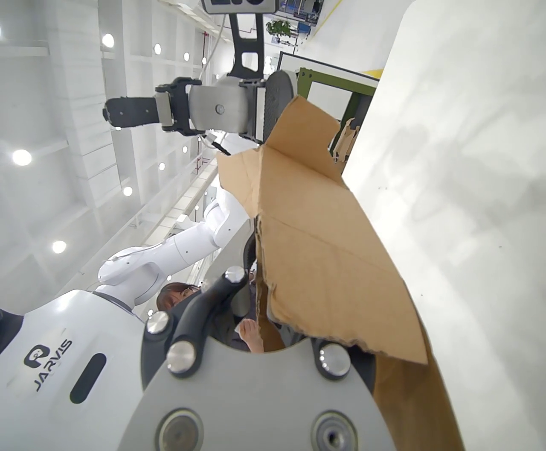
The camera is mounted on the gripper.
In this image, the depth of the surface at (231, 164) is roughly 15.6 cm.
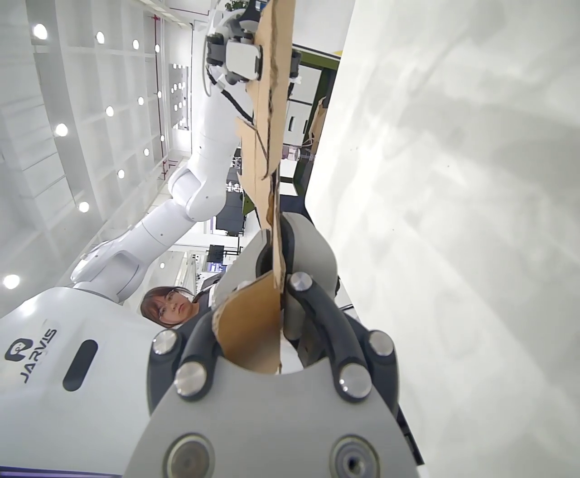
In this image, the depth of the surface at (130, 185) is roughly 547.0 cm.
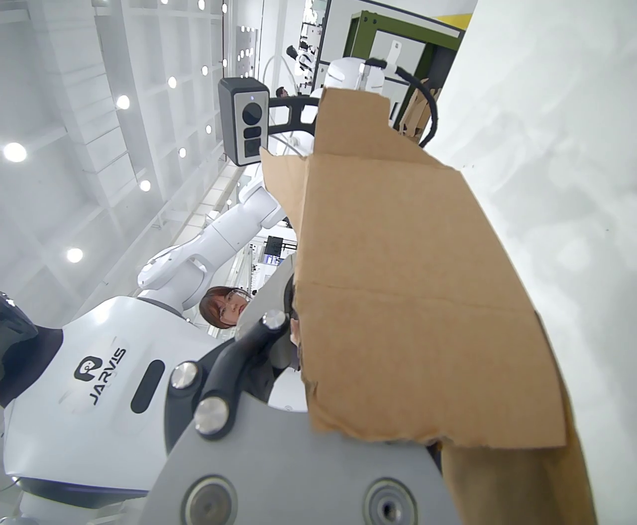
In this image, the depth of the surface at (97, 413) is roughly 25.6 cm.
